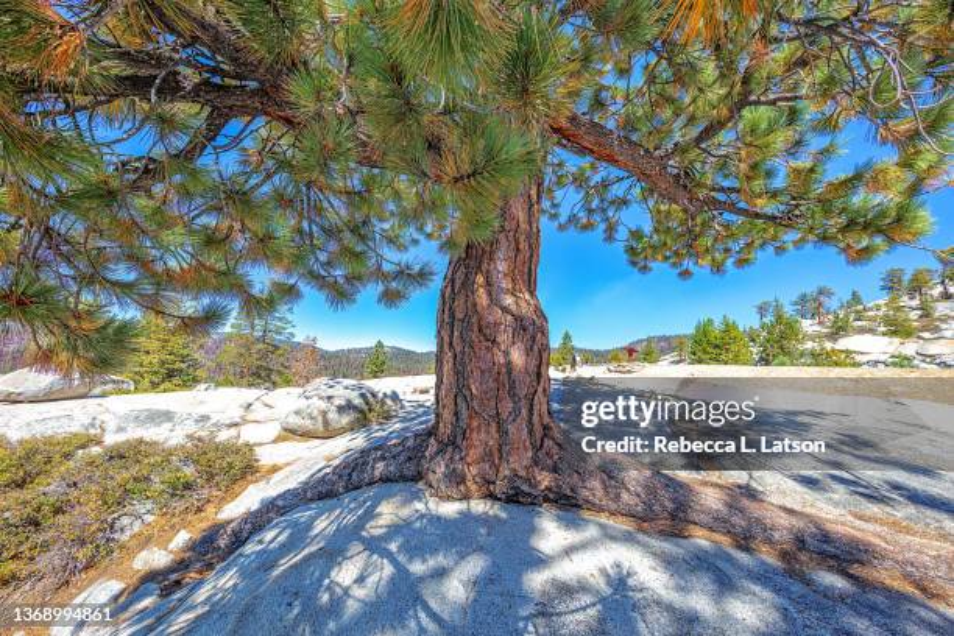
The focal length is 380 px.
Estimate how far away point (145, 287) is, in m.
2.021
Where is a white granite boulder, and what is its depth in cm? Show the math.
Position in the image: (335, 407)
Edge pixels: (281, 420), (396, 395)
Apparent size = sqrt((396 - 281)^2 + (420 - 395)^2) = 118 px
True size: about 140.8 cm
Depth = focal length * true size / apparent size = 380 * 140.8 / 118 = 453.4 cm
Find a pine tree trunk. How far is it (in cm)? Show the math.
Position in the image: (493, 370)
Edge pixels: (487, 494), (508, 201)
Apparent size = sqrt((508 - 487)^2 + (494 - 201)^2) = 294 px
True size: about 163.0 cm
Depth = focal length * true size / apparent size = 380 * 163.0 / 294 = 210.7 cm
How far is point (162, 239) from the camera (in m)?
2.024
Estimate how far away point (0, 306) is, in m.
1.463
